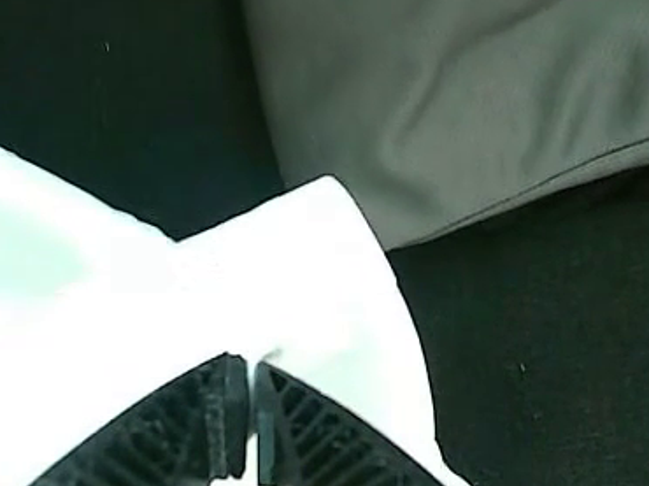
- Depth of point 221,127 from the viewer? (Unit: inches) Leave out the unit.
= 9
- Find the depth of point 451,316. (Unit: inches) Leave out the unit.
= 9
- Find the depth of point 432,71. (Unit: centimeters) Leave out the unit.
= 19
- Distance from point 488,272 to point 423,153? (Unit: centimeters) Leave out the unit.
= 5
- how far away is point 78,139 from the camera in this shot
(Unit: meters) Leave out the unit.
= 0.22
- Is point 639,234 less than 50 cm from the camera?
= Yes
